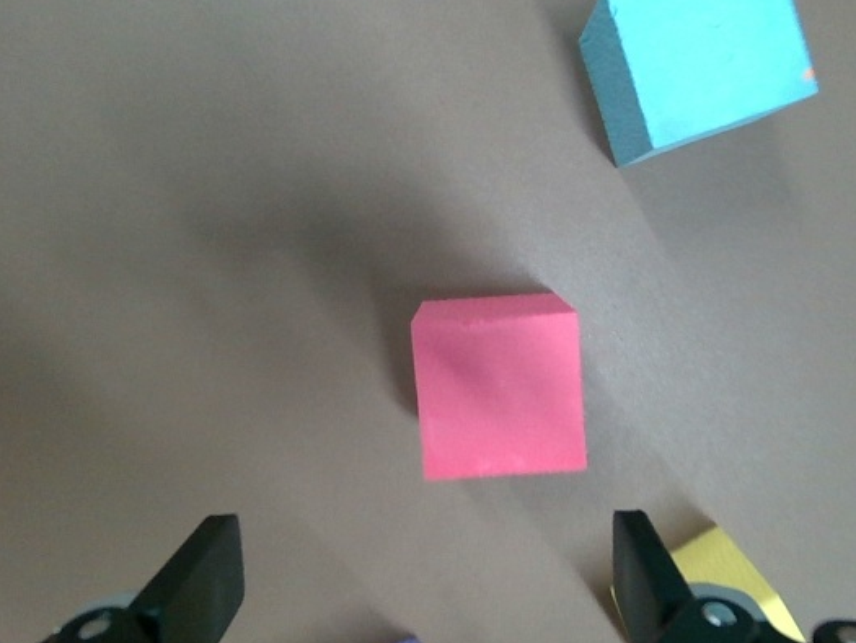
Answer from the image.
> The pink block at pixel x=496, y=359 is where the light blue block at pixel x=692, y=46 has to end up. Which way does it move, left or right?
Left.
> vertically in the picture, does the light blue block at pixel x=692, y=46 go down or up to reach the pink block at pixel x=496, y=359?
Down.
